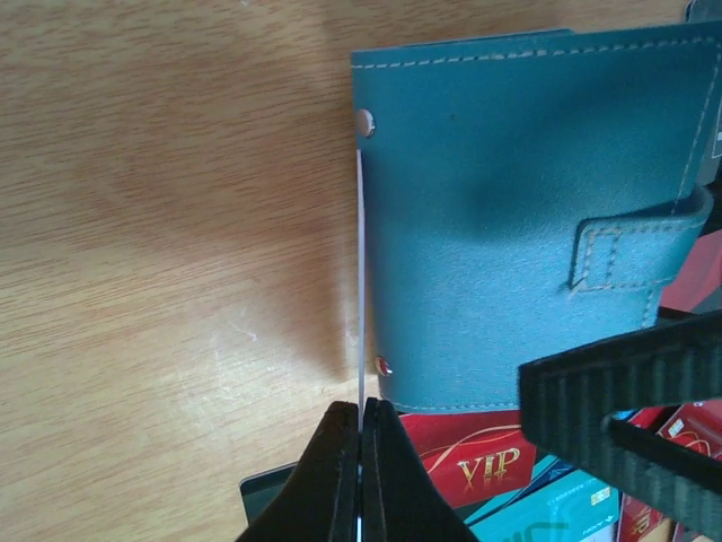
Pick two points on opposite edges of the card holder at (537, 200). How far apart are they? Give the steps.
Physical size: about 8.3 cm
Opposite edges: (366, 233), (710, 205)
Size in the image = sqrt((710 - 366)^2 + (233 - 205)^2) = 345 px
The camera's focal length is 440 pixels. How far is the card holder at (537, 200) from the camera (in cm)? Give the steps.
Depth = focal length * physical size / size in the image = 440 * 8.3 / 345 = 10.6 cm
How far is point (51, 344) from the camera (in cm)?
11.4
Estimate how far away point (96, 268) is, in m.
0.112
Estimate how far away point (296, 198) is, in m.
0.123
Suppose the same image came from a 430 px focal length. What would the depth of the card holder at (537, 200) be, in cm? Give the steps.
Depth = focal length * physical size / size in the image = 430 * 8.3 / 345 = 10.3 cm
